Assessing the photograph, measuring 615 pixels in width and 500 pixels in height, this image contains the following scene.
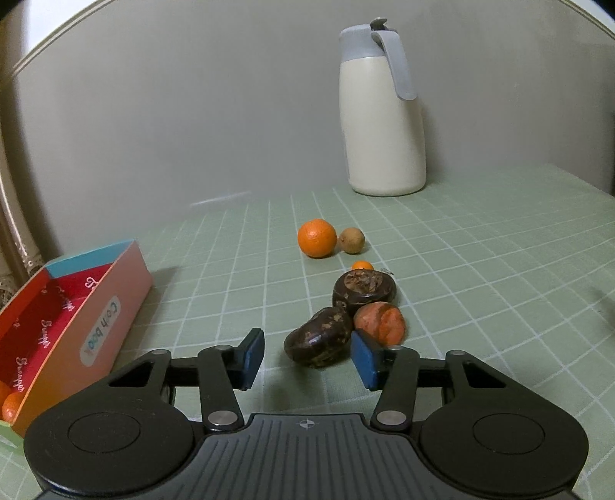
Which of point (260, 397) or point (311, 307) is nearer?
point (260, 397)

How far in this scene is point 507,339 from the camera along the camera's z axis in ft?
0.510

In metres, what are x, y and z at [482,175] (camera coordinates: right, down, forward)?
(0.339, -0.172, 0.464)

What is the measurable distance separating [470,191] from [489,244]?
0.588 ft

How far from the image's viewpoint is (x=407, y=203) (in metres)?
0.390

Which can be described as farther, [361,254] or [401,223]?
[401,223]

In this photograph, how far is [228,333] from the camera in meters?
0.216

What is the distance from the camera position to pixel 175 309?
0.839ft

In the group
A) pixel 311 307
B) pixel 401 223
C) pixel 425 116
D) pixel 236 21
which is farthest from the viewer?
pixel 425 116

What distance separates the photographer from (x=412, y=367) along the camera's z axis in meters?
0.085

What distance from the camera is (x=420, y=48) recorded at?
40.8 cm

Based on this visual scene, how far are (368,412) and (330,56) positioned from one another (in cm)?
53.4

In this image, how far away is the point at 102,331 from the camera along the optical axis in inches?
7.36

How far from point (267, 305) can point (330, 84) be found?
421 mm

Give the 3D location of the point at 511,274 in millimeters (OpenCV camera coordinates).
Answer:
(183, 9, 212)

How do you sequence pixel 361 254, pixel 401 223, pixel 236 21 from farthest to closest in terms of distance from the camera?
pixel 236 21 → pixel 401 223 → pixel 361 254

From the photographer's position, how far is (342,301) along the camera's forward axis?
0.645 ft

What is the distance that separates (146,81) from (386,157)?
1.534ft

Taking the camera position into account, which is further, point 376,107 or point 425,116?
point 425,116

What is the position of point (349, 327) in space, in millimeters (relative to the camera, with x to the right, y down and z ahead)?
(25, 37, 166)

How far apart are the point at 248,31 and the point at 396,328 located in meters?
0.534

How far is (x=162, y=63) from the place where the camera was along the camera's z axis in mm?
395

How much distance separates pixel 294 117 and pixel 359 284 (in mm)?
396
